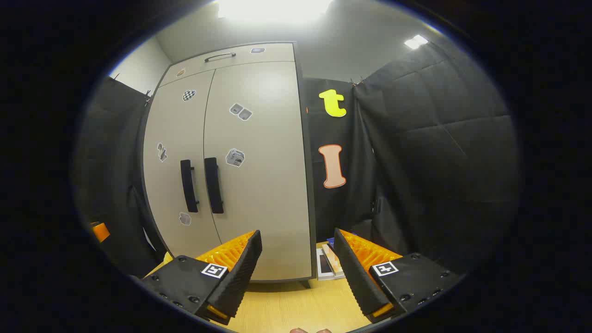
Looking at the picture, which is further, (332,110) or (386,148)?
(332,110)

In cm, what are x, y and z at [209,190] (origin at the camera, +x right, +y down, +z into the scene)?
(-20.7, 5.6, 30.4)

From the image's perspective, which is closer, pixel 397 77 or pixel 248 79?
pixel 248 79

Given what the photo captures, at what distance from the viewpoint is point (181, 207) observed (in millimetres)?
303

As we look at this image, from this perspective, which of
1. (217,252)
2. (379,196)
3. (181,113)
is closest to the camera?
(217,252)

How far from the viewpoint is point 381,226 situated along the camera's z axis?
852 millimetres

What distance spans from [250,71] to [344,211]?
1.048 metres

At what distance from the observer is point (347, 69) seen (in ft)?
3.543

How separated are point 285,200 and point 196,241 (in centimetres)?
31.0

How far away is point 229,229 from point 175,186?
0.199 meters

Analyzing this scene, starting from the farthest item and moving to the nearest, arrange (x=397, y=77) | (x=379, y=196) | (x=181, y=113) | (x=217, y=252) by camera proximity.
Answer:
(x=379, y=196) > (x=397, y=77) > (x=181, y=113) > (x=217, y=252)

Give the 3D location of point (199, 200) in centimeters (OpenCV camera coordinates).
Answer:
(-25.3, 9.0, 31.4)

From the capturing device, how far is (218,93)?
31.7 cm

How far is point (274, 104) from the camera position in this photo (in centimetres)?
34.1

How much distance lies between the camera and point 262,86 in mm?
336

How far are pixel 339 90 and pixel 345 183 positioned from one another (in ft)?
2.834

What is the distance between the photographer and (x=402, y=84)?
0.557m

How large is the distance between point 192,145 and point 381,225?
3.777 ft

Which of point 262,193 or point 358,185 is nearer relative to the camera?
point 262,193

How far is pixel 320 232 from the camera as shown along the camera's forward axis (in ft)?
3.066

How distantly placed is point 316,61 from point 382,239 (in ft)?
5.926

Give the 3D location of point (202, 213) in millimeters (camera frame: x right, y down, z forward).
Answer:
(-248, 130, 316)

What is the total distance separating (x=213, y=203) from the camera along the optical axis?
30.4 centimetres
